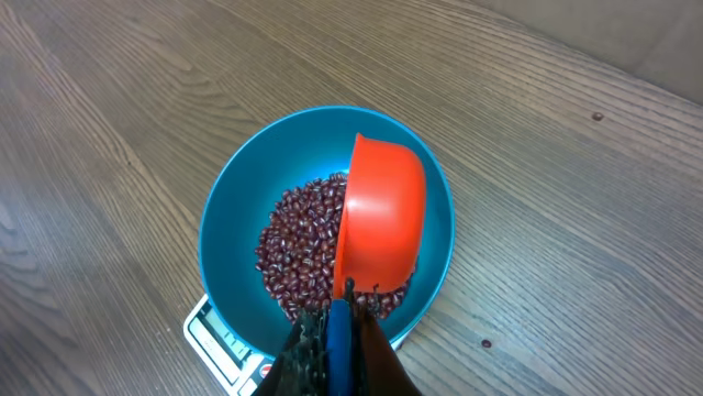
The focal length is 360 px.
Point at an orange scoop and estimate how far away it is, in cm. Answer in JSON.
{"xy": [379, 240], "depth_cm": 12.1}
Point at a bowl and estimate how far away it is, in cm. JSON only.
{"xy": [297, 152], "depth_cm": 28.0}
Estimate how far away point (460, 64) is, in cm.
36.1
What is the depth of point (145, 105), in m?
0.441
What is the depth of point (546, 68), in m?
0.339
